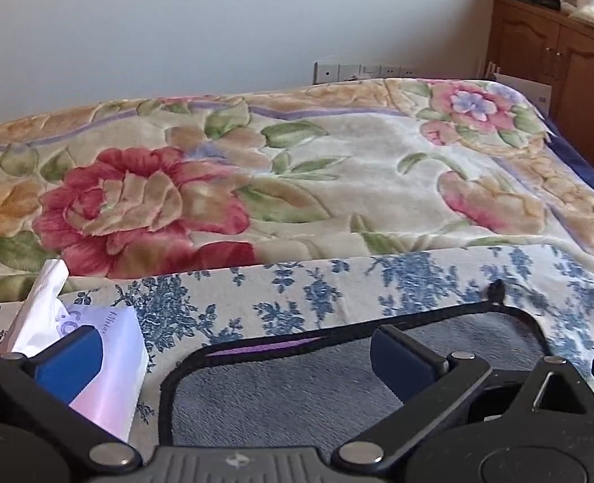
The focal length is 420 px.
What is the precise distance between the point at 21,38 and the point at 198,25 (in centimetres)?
61.9

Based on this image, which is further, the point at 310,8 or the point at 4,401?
the point at 310,8

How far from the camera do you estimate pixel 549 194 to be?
0.562 meters

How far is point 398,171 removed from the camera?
0.569m

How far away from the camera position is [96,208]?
46.5cm

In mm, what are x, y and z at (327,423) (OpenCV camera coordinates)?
(22, 115, 252)

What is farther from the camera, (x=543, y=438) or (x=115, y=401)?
(x=115, y=401)

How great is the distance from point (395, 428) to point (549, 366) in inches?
1.99

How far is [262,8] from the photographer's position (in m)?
1.259

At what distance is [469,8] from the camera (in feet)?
4.572

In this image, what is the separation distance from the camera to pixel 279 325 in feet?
1.082

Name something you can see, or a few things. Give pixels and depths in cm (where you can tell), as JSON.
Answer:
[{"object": "blue-flowered white cloth", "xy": [292, 287], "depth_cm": 35.7}, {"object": "wooden cabinet", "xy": [593, 77]}, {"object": "tissue box", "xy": [111, 367]}, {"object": "flowered blanket", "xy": [235, 179], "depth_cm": 52.6}, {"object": "grey towel", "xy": [292, 384], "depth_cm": 27.5}]

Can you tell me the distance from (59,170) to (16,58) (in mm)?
1010

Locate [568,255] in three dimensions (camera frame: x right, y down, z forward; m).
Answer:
(0.326, 0.018, 0.430)

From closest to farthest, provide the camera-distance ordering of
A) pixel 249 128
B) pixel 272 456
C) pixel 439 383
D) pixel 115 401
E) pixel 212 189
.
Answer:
pixel 272 456 → pixel 439 383 → pixel 115 401 → pixel 212 189 → pixel 249 128

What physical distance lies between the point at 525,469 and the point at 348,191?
475mm

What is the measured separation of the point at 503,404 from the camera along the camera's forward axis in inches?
3.62

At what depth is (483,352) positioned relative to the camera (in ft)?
0.980
